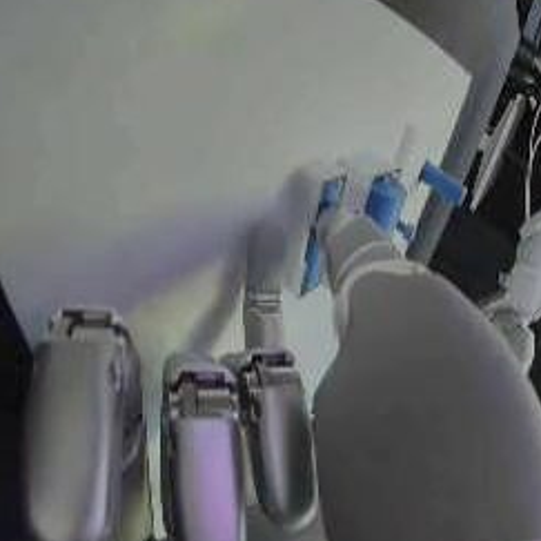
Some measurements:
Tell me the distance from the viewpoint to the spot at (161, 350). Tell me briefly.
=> The depth of the spot at (161, 350) is 11.6 cm.
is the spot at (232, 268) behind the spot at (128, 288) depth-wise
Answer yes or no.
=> Yes
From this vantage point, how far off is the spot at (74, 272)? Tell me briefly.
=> From the lens, the spot at (74, 272) is about 7.8 cm away.
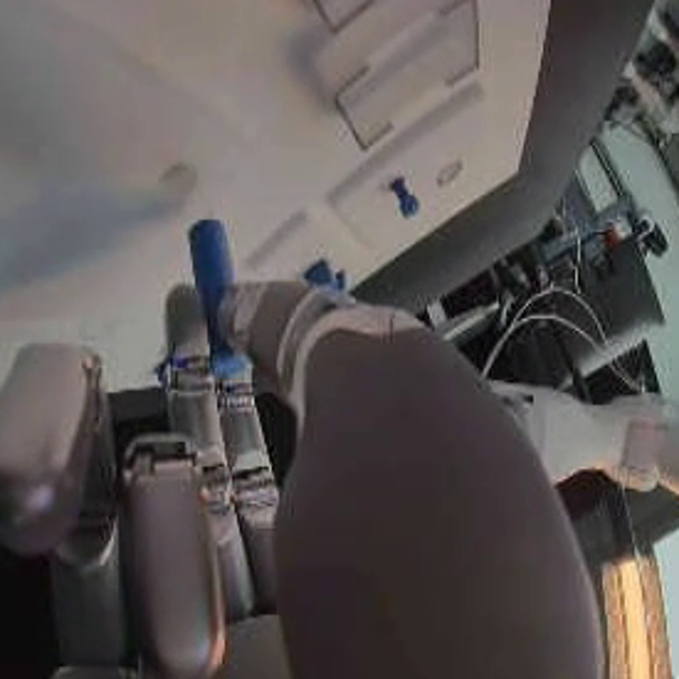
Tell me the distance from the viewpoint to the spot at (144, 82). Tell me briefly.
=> The depth of the spot at (144, 82) is 8.7 cm.
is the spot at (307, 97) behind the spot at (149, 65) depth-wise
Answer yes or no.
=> Yes
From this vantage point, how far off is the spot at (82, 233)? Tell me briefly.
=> From the lens, the spot at (82, 233) is about 11.4 cm away.
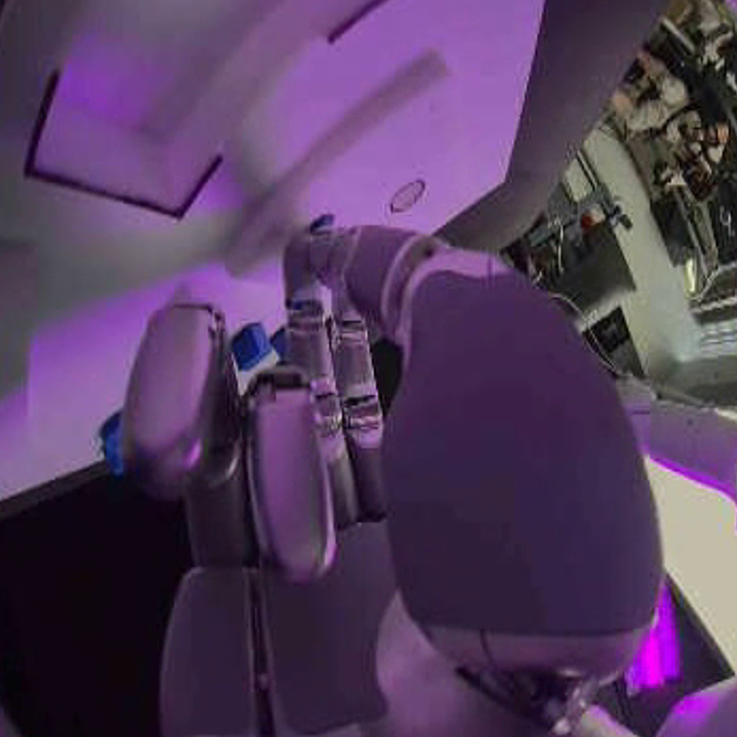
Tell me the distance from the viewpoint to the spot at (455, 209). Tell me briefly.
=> The depth of the spot at (455, 209) is 20.1 cm.
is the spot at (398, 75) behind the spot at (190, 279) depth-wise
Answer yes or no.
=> No
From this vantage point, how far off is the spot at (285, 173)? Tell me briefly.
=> From the lens, the spot at (285, 173) is about 8.6 cm away.
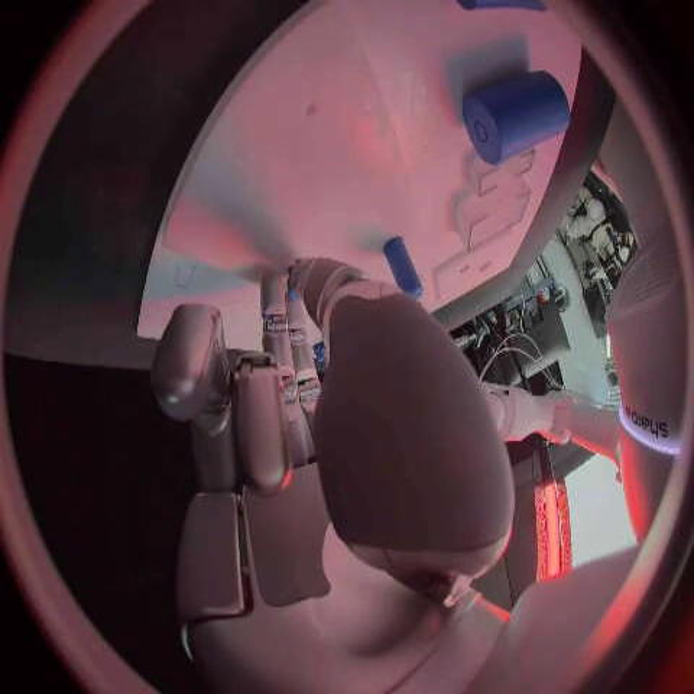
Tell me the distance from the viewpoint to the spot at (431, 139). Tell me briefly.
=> The depth of the spot at (431, 139) is 7.5 cm.
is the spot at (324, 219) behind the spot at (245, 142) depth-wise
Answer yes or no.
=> Yes
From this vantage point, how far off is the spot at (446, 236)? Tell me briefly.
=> From the lens, the spot at (446, 236) is about 15.3 cm away.
